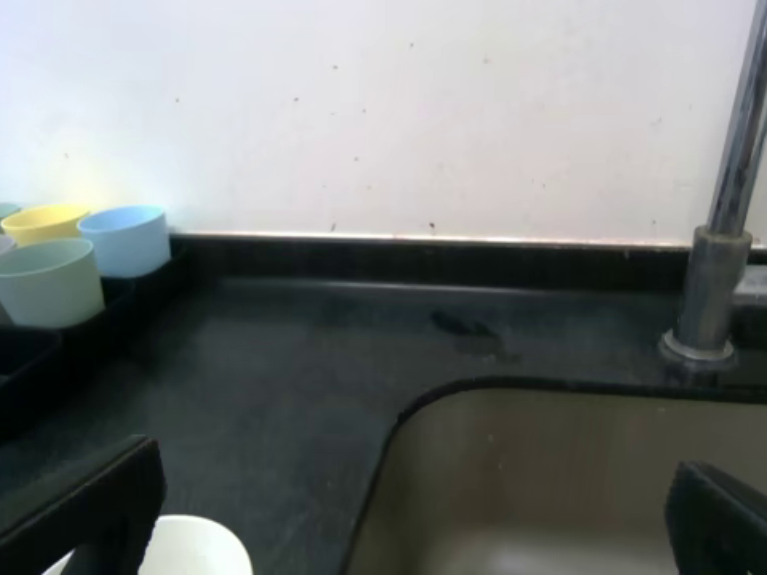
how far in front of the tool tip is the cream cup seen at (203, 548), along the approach 4.5cm more.
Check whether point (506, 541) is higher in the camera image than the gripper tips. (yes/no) No.
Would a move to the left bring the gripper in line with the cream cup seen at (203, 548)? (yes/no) yes
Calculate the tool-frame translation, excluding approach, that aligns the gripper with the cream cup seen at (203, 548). Move 7.4cm to the left and 8.6cm down.
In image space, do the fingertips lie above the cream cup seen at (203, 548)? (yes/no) Yes.
